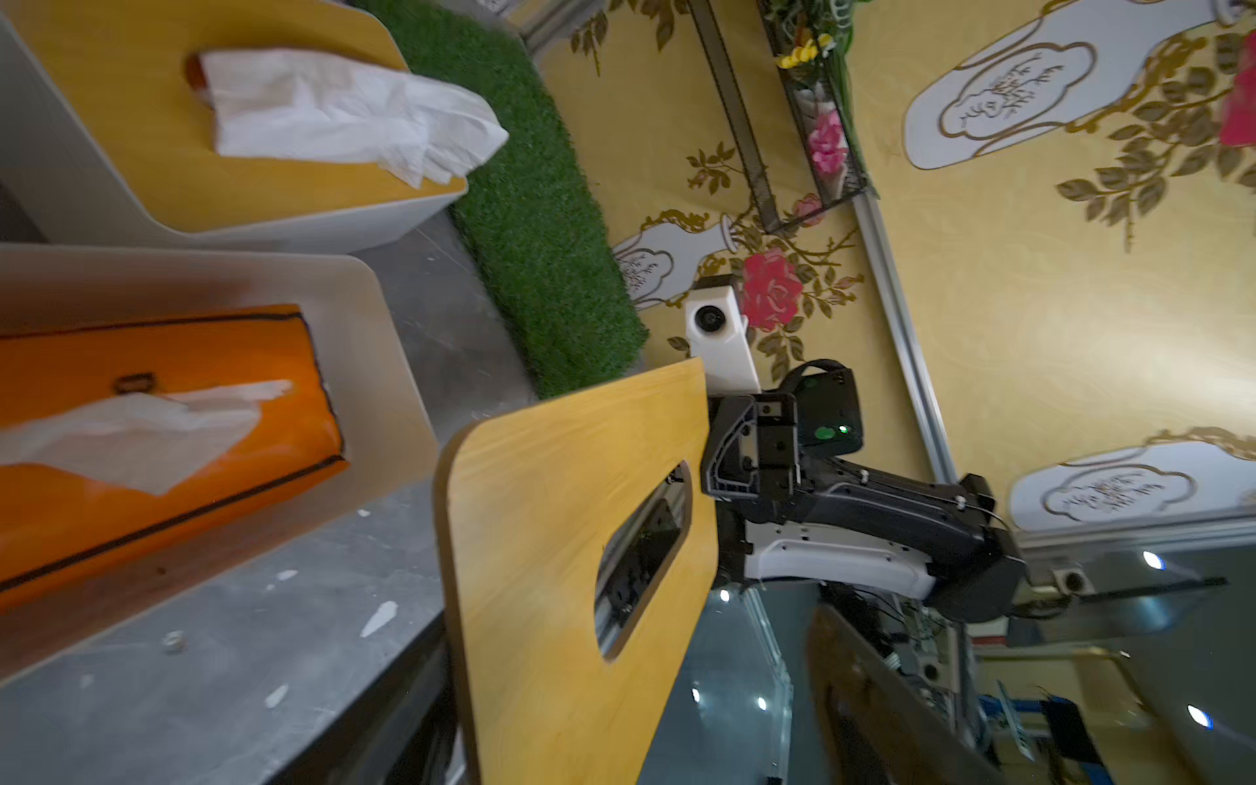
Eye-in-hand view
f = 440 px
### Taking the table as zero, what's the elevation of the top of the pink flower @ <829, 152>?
~372 millimeters

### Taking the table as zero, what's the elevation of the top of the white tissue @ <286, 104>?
~170 millimeters

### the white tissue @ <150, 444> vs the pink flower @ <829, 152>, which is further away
The pink flower

